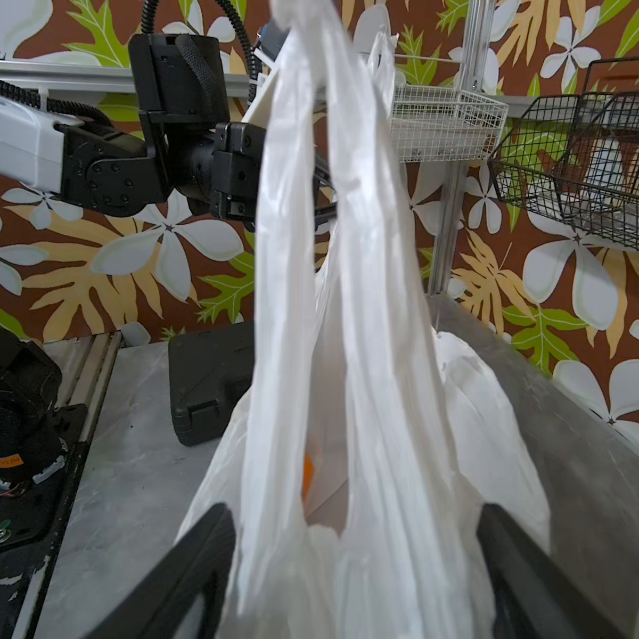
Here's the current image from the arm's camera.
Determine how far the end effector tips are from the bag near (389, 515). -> 23 mm
